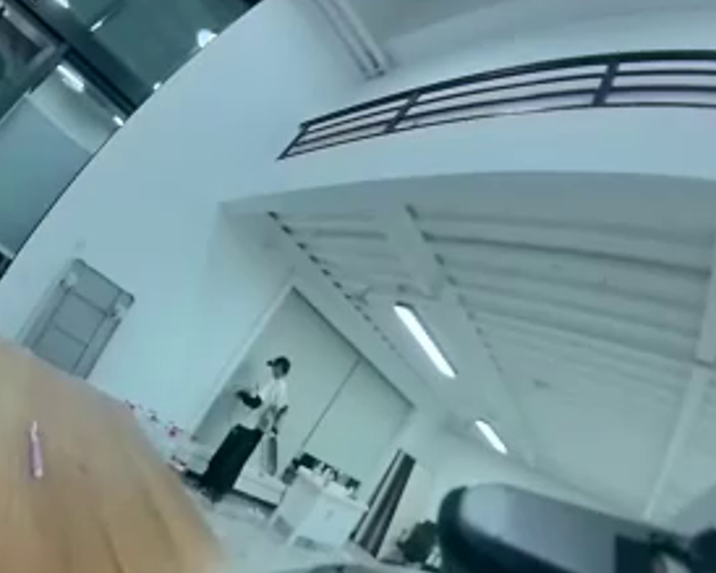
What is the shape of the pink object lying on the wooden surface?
Long and thin
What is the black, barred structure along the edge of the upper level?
A railing
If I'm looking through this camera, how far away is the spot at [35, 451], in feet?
About 1.4 ft
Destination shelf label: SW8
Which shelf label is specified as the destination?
SW8
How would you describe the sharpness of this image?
The image is rather soft and blurry, with little fine detail visible.
